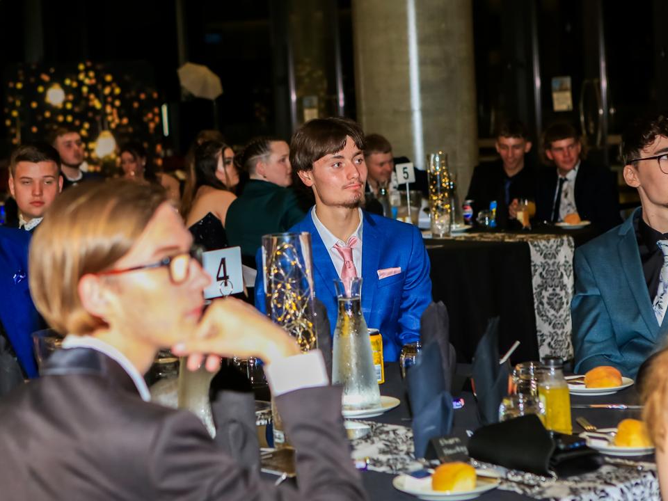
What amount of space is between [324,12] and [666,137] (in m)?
9.38

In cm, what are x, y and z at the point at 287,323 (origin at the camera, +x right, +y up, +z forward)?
(-10, -16, 219)

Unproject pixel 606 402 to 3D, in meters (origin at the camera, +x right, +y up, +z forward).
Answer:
(0.62, -0.35, 2.35)

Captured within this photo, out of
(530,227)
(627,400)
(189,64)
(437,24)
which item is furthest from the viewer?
(189,64)

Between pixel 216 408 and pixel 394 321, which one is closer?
pixel 216 408

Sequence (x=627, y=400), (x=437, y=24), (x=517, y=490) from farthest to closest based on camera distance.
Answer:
(x=437, y=24) > (x=627, y=400) > (x=517, y=490)

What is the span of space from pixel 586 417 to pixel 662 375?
0.53 metres

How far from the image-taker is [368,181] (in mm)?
7226

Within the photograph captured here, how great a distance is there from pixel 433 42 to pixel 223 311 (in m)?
7.42

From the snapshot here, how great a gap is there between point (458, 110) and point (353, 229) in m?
5.39

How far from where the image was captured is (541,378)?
2153 millimetres

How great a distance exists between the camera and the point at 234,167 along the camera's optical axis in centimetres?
695

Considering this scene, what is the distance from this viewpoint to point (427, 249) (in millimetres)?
5881

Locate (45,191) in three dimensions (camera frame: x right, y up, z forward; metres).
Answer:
(-1.31, 0.27, 4.62)

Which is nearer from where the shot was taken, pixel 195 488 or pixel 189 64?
pixel 195 488

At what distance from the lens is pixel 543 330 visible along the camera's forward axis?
597cm

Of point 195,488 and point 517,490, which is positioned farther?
point 517,490

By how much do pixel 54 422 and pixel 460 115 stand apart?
7.77 metres

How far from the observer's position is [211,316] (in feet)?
4.94

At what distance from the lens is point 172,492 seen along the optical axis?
126 cm

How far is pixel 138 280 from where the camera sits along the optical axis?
1386 millimetres

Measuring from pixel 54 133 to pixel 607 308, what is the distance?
21.3 ft

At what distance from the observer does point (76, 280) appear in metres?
1.36
